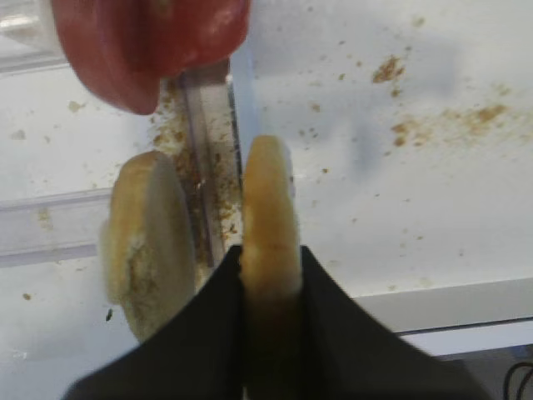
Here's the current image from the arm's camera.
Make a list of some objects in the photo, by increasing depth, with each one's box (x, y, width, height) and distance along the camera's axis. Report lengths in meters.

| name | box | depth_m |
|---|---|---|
| bread piece | [241, 136, 61, 264] | 0.091 |
| shiny red object | [52, 0, 198, 114] | 0.140 |
| bread piece | [101, 152, 94, 189] | 0.144 |

